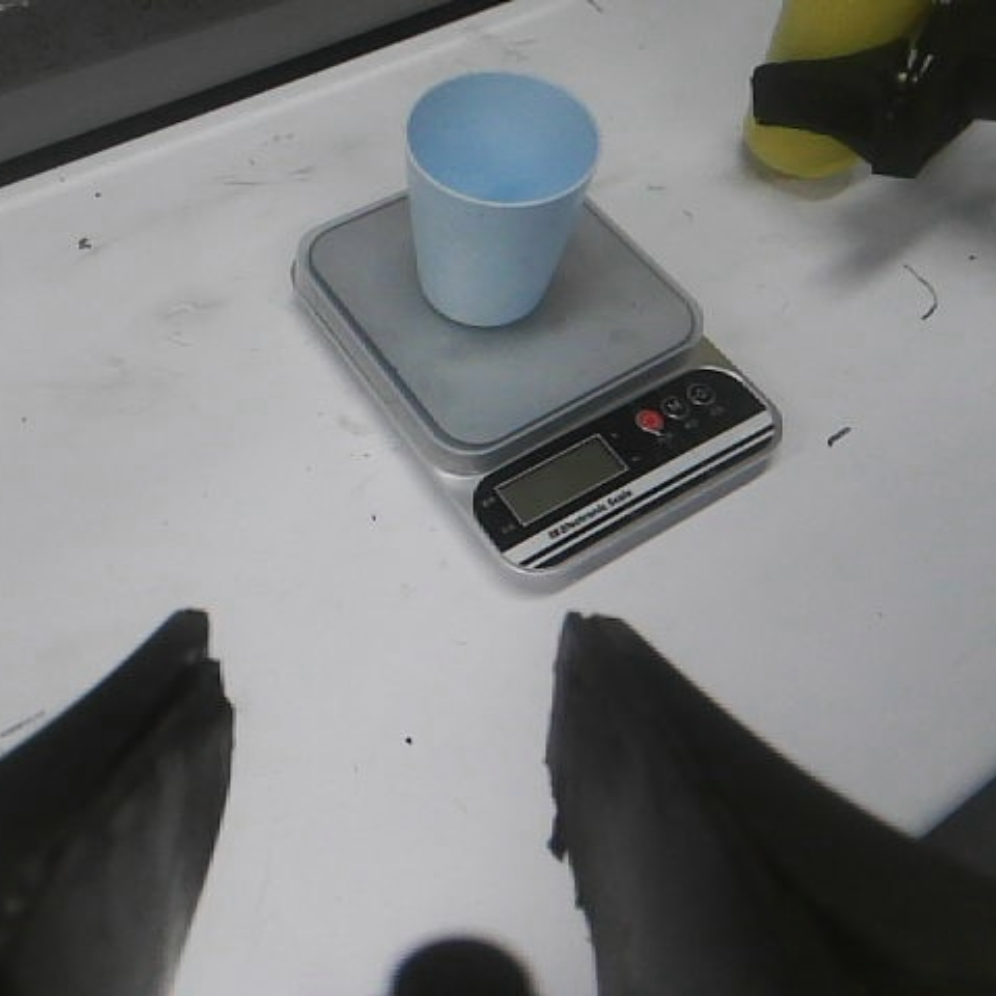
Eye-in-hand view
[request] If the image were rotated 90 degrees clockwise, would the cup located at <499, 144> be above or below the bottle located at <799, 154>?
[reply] above
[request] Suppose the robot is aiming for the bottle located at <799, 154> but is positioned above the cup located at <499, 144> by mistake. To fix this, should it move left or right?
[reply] right
